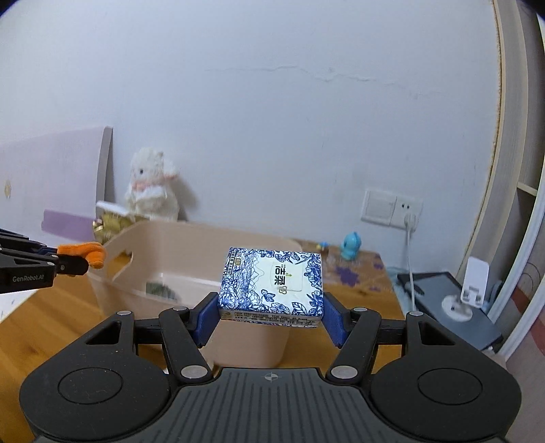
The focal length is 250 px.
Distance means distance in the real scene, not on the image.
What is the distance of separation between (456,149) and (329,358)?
614mm

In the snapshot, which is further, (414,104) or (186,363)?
(414,104)

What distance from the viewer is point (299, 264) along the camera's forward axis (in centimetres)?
14.3

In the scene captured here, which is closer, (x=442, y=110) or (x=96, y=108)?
(x=442, y=110)

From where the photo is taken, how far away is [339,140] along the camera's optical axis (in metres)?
0.572

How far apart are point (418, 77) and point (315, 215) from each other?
472 mm

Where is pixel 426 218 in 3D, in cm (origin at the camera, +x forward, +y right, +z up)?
(61.1, 43.6, 5.9)

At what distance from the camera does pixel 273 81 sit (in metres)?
0.534

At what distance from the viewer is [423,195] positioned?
23.17 inches

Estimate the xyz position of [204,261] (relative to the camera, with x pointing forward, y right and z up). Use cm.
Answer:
(44.5, -11.6, -3.8)

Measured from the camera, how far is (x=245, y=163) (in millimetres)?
632

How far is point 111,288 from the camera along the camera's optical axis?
251 millimetres

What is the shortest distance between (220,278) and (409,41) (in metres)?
0.727

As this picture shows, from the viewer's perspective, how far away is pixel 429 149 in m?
0.536

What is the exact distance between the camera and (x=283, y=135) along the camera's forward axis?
0.588 meters

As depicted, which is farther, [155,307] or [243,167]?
[243,167]

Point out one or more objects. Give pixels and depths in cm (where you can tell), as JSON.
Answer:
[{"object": "dark tablet", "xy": [439, 289], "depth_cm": 56.9}, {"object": "blue-and-white tissue pack", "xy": [272, 283], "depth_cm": 13.4}, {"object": "white stand", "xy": [470, 289], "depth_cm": 43.0}, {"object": "cable", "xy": [408, 250]}]

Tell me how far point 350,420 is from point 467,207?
78.1 cm
